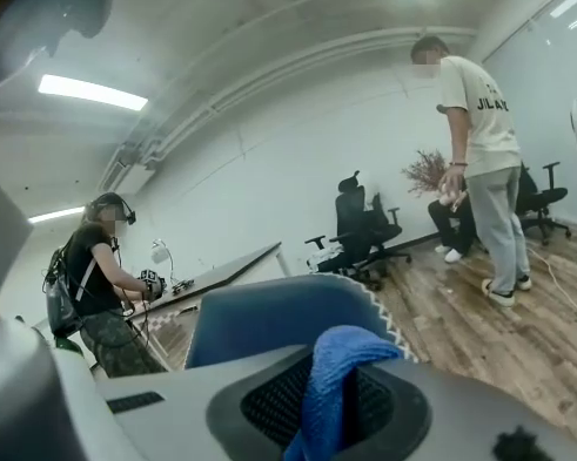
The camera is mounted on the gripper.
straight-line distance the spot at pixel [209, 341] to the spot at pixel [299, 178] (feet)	8.2
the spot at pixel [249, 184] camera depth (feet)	9.2
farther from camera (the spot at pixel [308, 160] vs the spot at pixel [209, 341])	spot at pixel [308, 160]
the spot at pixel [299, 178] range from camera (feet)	8.3
